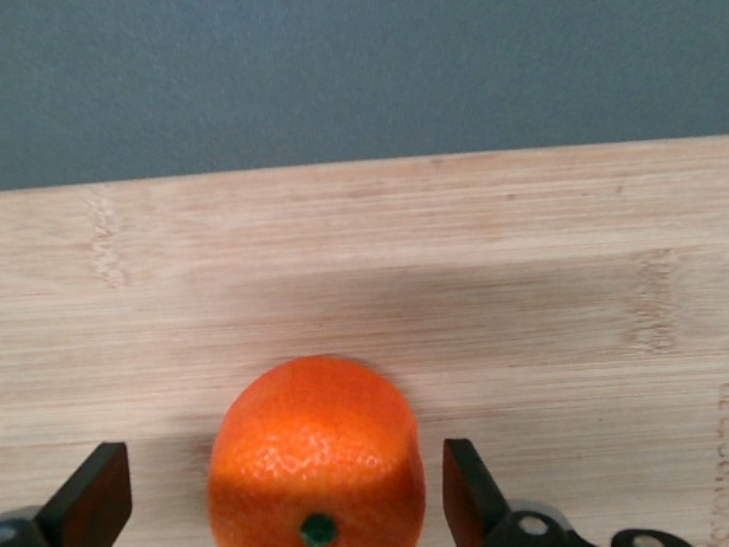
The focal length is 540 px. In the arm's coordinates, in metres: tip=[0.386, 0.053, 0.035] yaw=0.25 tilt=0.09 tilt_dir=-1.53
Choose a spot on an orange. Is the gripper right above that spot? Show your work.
Orange: pixel (315, 489)
Where the gripper would land: (288, 475)
Error right in the image ~ 0.009 m
Error up in the image ~ 0.012 m (as if seen from straight overhead; perspective puts the point's pixel below the landing spot)
Image right, in the arm's axes = (cos(yaw), sin(yaw)) = (cos(0.25), sin(0.25)) = (0.969, 0.247)
Image up, in the arm's axes = (-sin(yaw), cos(yaw)) = (-0.247, 0.969)
Move = error right * image right + error up * image up = 0.009 * (0.969, 0.247) + 0.012 * (-0.247, 0.969) = (0.006, 0.014) m
Goal = tip + move = (0.386, 0.053) + (0.006, 0.014) = (0.392, 0.067) m
Length of the move = sqrt(0.006**2 + 0.014**2) = 0.015 m
Lined up (within 0.02 m)? 0.015 < 0.02, so yes
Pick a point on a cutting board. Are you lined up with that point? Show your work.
Cutting board: pixel (557, 301)
Where the gripper would land: (288, 475)
Error right in the image ~ 0.089 m
Error up in the image ~ 0.047 m
Image right, in the arm's axes = (cos(yaw), sin(yaw)) = (cos(0.25), sin(0.25)) = (0.969, 0.247)
Image up, in the arm's axes = (-sin(yaw), cos(yaw)) = (-0.247, 0.969)
Move = error right * image right + error up * image up = 0.089 * (0.969, 0.247) + 0.047 * (-0.247, 0.969) = (0.075, 0.068) m
Goal = tip + move = (0.386, 0.053) + (0.075, 0.068) = (0.461, 0.121) m
Length of the move = sqrt(0.075**2 + 0.068**2) = 0.101 m
Lined up (within 0.02 m)? 0.101 >= 0.02, so no
